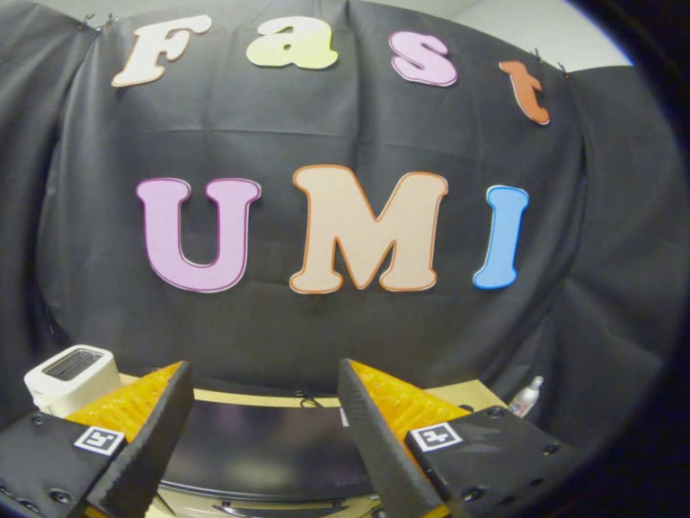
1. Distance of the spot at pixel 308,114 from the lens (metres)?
0.579 metres.
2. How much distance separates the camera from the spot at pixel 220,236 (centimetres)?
58.7 centimetres.
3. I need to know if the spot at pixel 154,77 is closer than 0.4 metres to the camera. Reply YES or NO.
NO.
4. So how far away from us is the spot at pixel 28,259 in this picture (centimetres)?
46.2 centimetres.
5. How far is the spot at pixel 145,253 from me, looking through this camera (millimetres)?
573 millimetres.
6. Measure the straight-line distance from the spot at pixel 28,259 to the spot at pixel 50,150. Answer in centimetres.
38.5 centimetres.
